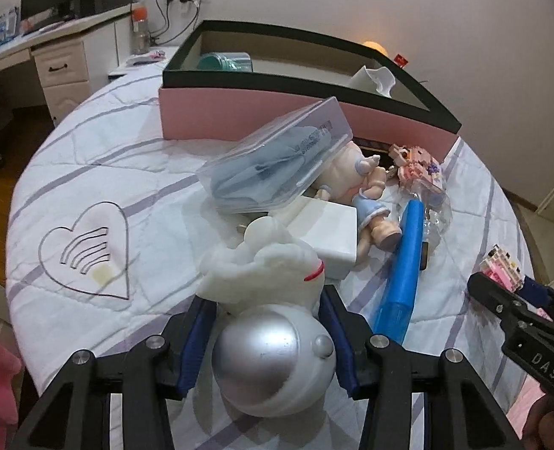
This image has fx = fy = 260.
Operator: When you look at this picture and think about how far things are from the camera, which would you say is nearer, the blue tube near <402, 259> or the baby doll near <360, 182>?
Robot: the blue tube
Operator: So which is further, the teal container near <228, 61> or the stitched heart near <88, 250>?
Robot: the teal container
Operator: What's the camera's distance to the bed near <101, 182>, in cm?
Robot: 14.7 centimeters
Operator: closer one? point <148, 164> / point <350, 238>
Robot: point <350, 238>
